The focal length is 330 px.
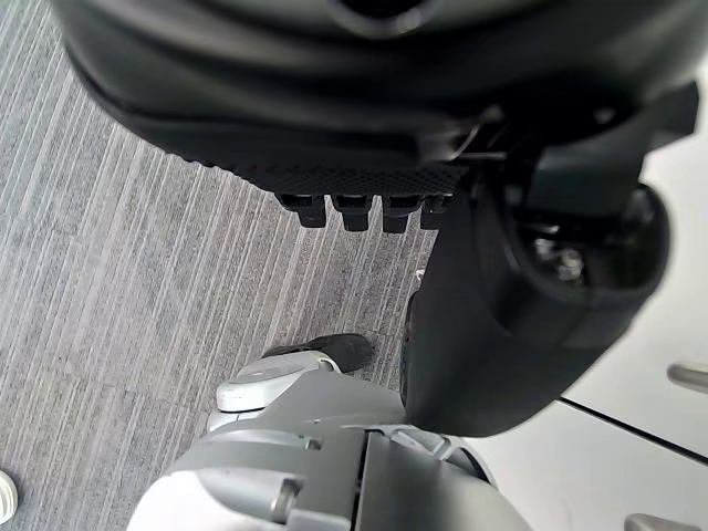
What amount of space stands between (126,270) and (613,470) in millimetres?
668

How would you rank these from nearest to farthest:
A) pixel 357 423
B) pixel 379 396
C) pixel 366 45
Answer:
pixel 366 45, pixel 357 423, pixel 379 396

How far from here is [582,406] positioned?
212mm

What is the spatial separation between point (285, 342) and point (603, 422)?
471 mm

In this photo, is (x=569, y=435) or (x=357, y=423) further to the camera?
(x=569, y=435)

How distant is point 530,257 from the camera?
0.046m

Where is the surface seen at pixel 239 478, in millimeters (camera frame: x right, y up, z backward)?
(-29, -44, -74)

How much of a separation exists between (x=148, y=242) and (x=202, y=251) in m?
0.089

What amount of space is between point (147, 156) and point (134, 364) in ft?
1.153

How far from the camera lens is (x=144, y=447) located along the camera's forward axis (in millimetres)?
555

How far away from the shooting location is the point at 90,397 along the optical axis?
0.547m

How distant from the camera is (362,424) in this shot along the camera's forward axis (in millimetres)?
103

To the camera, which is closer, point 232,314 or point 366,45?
point 366,45

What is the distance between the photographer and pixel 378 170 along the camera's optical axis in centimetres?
6.1

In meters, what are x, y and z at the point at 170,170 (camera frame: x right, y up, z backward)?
(-0.337, 0.189, -0.565)

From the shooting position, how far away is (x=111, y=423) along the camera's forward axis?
1.807ft

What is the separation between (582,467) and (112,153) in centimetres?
74.4

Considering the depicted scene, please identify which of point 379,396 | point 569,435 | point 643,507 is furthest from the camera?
point 569,435

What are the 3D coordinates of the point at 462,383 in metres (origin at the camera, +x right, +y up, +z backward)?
(0.018, -0.020, -0.063)

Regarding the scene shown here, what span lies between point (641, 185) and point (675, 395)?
165 mm

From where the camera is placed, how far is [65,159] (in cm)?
55.2

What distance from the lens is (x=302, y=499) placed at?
0.072 meters

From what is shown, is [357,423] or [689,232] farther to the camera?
[689,232]
